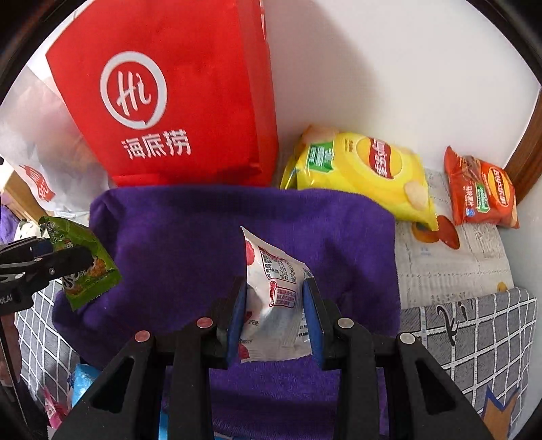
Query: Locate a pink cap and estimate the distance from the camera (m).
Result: Not in frame.
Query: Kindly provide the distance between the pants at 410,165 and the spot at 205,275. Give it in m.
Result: No pants visible.
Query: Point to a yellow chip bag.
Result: 365,170
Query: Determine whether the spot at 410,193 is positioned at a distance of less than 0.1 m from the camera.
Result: No.
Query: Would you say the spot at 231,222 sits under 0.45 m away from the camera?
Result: Yes.
